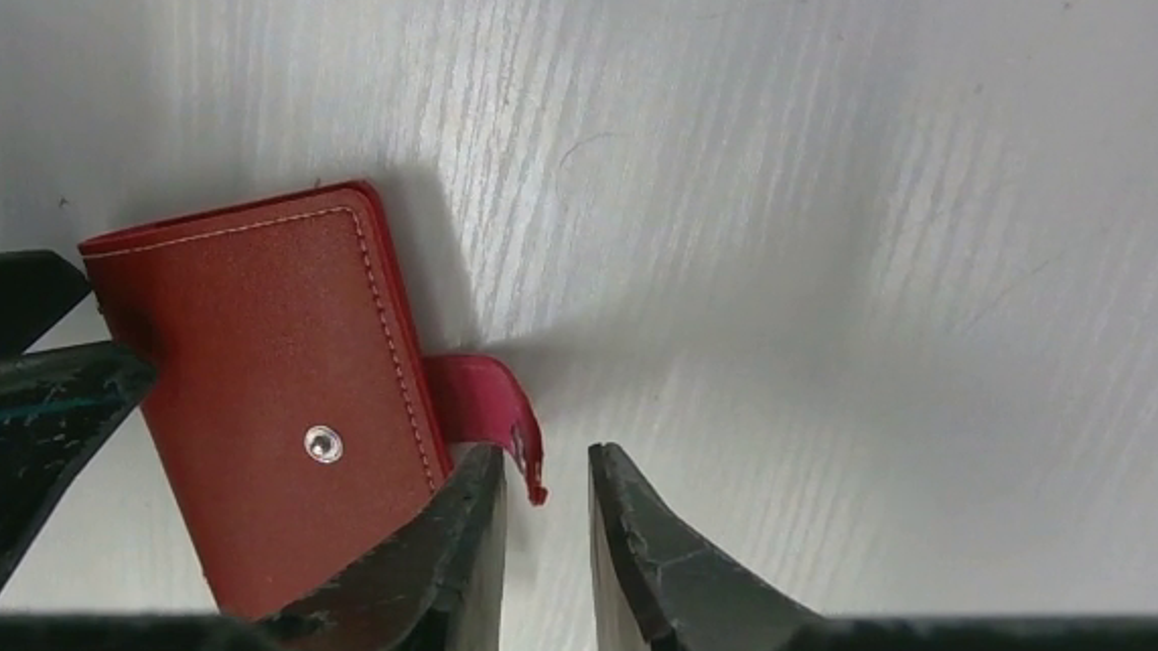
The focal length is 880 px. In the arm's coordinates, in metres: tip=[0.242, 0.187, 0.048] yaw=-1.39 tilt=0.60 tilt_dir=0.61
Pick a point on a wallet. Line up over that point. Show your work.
Wallet: at (309, 418)
Spot straight below the gripper: (600, 374)
Error right in the image ≈ -0.060 m
Error up in the image ≈ -0.010 m
Image right, in the arm's axes = (cos(yaw), sin(yaw)) = (cos(-1.39), sin(-1.39)) = (0.180, -0.984)
Image up, in the arm's axes = (-sin(yaw), cos(yaw)) = (0.984, 0.180)
Move = error right × image right + error up × image up = -0.060 × (0.180, -0.984) + (-0.010) × (0.984, 0.180) = (-0.021, 0.057) m
New position = tip + move = (0.242, 0.187) + (-0.021, 0.057) = (0.221, 0.244) m
Distance to move = √((-0.021)² + 0.057²) = 0.061 m
Already lined up (within 0.02 m)? 0.061 ≥ 0.02, so no
